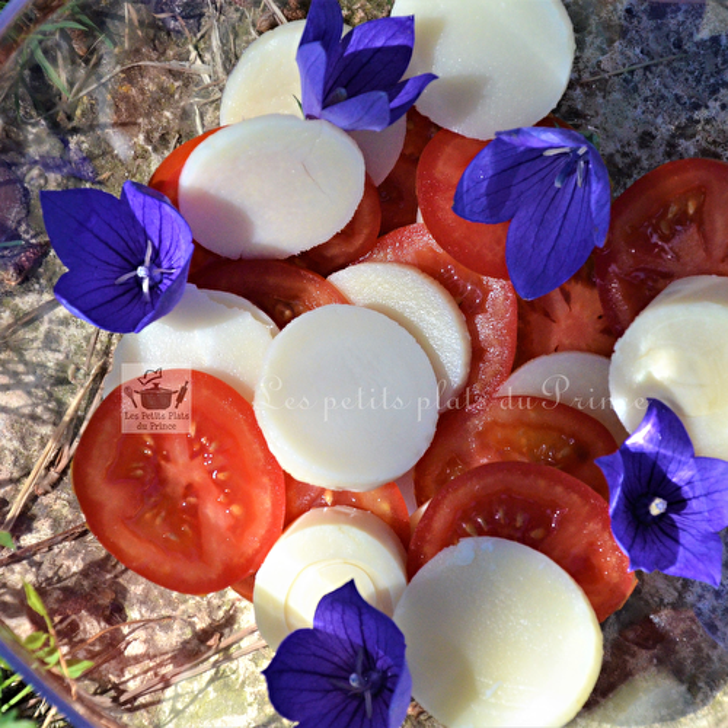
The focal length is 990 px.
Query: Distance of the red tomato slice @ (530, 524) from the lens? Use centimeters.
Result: 25.8 centimeters
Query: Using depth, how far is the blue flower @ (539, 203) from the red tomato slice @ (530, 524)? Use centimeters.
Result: 8.5 centimeters
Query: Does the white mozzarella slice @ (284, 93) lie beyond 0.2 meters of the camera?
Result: yep
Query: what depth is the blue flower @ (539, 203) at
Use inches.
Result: 10.2 inches
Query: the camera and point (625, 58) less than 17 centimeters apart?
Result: nope
